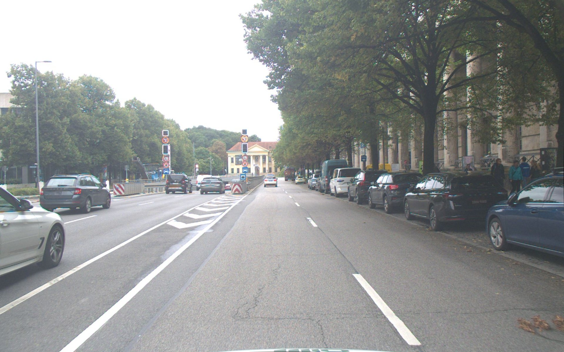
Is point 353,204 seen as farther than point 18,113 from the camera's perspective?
No

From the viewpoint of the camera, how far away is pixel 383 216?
17.4 m

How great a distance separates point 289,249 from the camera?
973cm

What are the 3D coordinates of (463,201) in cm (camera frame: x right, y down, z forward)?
(440, 67, 1184)

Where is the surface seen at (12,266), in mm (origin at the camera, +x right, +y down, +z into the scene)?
(-3691, 1197, 6380)

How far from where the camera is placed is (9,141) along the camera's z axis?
196 ft

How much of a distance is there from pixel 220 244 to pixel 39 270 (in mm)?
4026

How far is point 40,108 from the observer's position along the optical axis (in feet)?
208

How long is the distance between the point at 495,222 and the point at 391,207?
8568 millimetres

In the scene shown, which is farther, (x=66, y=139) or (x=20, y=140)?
(x=66, y=139)

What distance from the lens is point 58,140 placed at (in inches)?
2515

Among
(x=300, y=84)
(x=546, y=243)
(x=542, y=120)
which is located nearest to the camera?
(x=546, y=243)

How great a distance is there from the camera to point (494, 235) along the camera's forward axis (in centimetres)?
960

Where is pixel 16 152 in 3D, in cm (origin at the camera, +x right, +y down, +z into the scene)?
(-3409, -245, 5983)

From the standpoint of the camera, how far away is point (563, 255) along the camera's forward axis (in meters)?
7.34

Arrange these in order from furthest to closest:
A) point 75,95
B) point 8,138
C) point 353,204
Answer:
point 75,95 > point 8,138 > point 353,204

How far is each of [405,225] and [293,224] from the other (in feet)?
11.1

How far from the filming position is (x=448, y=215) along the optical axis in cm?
1197

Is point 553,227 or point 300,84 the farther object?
point 300,84

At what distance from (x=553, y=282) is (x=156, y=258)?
642 cm

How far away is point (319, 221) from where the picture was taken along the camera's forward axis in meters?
15.7

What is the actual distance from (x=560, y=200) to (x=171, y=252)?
7.00 metres

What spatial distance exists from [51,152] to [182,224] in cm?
5432
